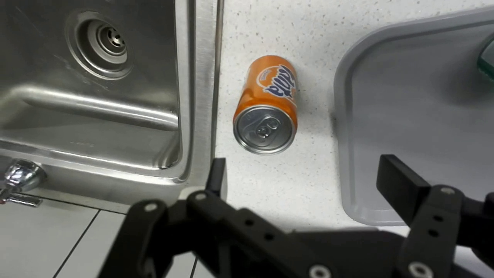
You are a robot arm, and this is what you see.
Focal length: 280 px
Of the orange can and the shallow light grey rectangular tray, the camera is farther from the shallow light grey rectangular tray.
The orange can measures 2 inches across.
